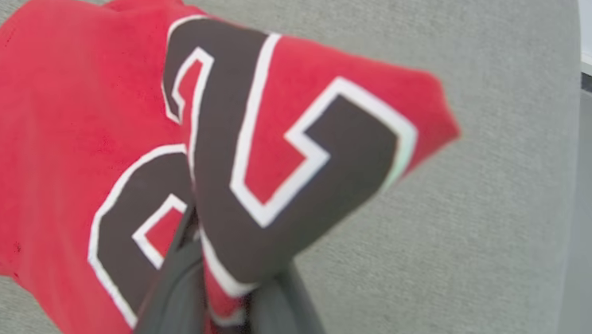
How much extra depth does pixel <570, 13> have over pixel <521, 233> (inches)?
Something like 3.0 inches.
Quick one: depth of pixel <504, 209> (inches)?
The camera is 11.2 inches from pixel <504, 209>.
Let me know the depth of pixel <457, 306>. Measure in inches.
Pixel <457, 306> sits about 10.3 inches away.
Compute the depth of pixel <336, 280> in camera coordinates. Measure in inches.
9.5 inches from the camera.
